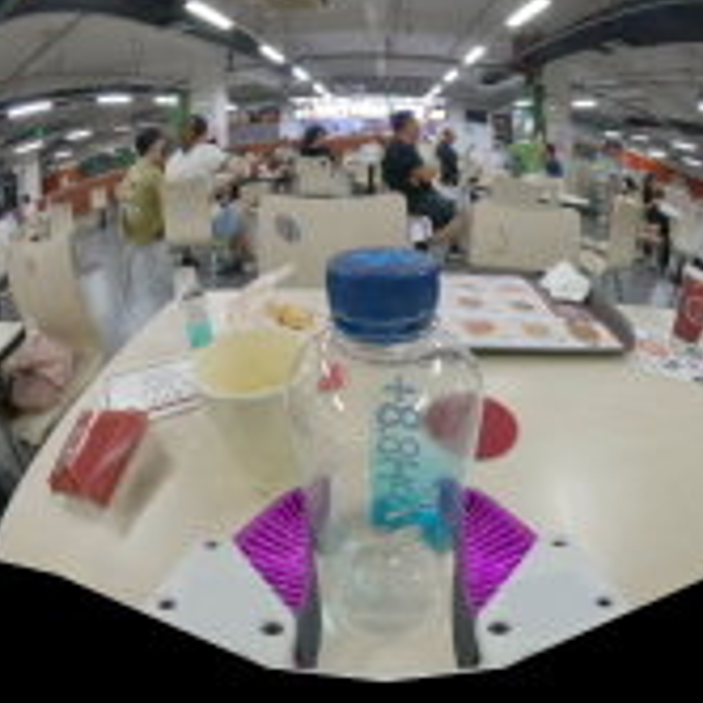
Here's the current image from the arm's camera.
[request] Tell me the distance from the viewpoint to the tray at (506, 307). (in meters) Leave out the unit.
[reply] 0.535
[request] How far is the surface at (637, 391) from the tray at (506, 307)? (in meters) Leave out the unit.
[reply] 0.245
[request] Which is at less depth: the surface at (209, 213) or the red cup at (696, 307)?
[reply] red cup at (696, 307)
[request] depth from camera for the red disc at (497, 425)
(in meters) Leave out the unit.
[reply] 0.331
